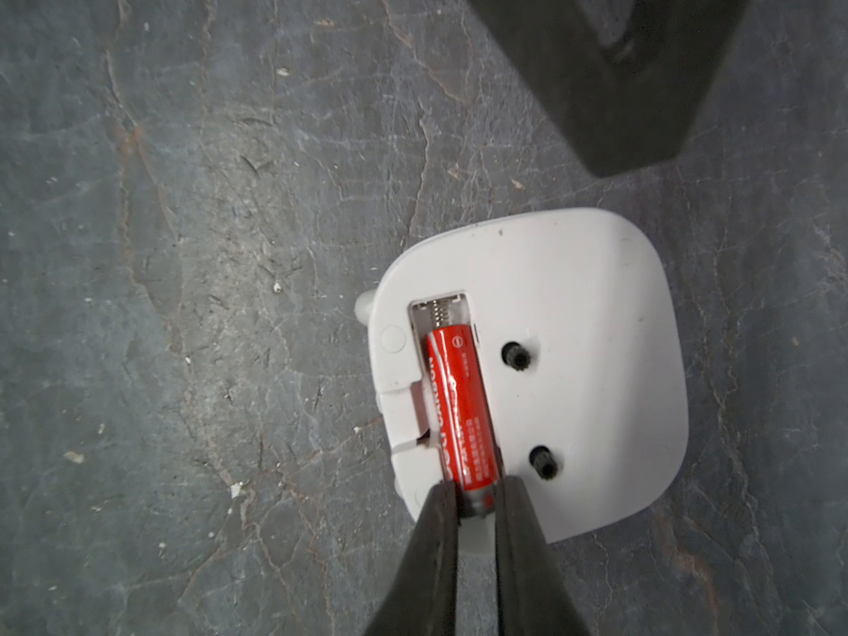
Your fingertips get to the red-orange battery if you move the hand 0.5 cm left, 2.3 cm up and 1.5 cm forward.
